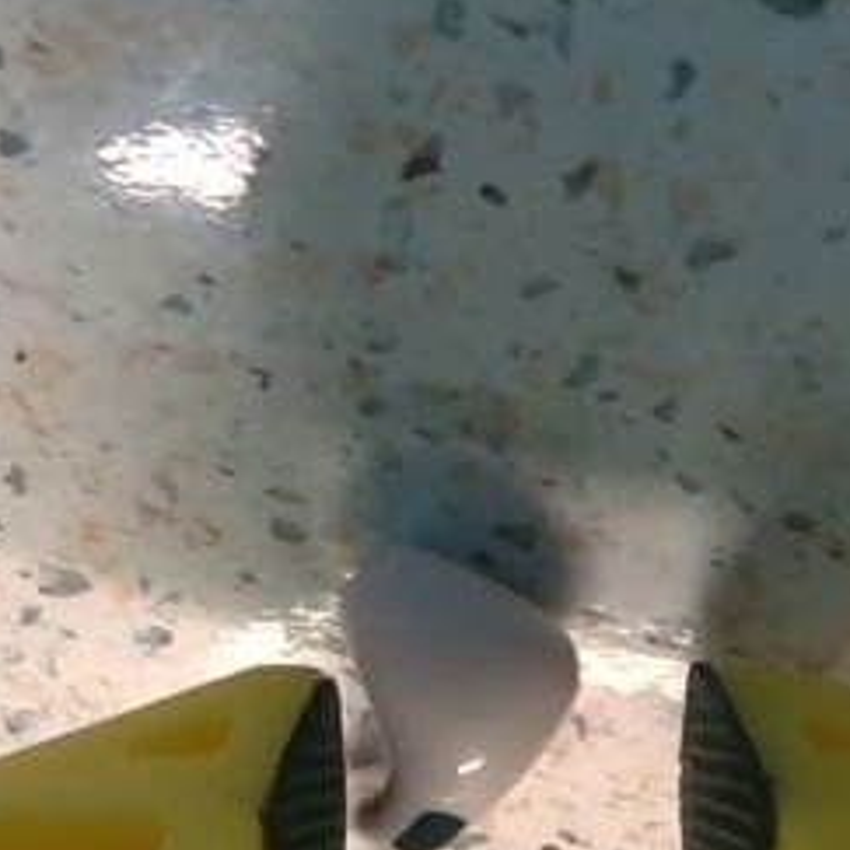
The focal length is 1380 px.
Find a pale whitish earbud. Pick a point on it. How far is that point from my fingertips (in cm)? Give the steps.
Where the fingertips would meet: at (511, 732), depth ~ 9.3 cm
Pale whitish earbud: at (466, 666), depth ~ 8.5 cm
Ahead = object depth - fingertip depth = 8.5 - 9.3 = -0.8 cm
Right of the fingertips ~ -0.3 cm
Down from the fingertips ~ -0.7 cm
Distance = sqrt(ahead**2 + right**2 + down**2) = sqrt((-0.8)**2 + (-0.3)**2 + (-0.7)**2) = 1.1 cm
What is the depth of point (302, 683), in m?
0.085
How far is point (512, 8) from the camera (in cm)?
7.3
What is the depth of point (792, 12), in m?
0.069
